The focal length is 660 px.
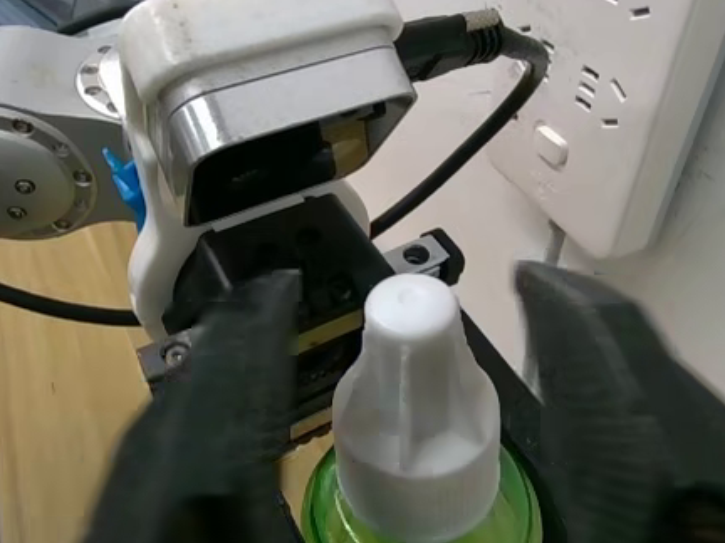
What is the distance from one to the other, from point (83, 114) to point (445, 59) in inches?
4.59

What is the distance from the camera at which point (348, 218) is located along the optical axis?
159 millimetres

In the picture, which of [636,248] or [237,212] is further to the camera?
[636,248]

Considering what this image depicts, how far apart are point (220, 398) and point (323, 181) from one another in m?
0.087

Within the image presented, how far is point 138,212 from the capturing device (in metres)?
0.184

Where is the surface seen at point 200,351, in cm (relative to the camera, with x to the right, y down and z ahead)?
(-1.9, 0.9, 7.9)

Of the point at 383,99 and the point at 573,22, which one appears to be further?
the point at 573,22

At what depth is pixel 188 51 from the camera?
0.322ft

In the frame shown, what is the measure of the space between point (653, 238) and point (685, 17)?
0.097m

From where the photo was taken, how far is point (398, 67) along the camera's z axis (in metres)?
0.112

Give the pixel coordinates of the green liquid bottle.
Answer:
(435,525)

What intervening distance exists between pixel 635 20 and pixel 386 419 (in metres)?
0.173

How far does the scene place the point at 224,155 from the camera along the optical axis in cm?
10.4

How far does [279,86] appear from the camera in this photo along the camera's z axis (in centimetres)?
10.4

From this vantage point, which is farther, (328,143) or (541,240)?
(541,240)

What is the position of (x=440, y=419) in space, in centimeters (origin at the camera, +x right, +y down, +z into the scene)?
(1.1, 2.1, 9.5)

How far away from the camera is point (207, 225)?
5.84 inches

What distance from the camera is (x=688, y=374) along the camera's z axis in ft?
0.237
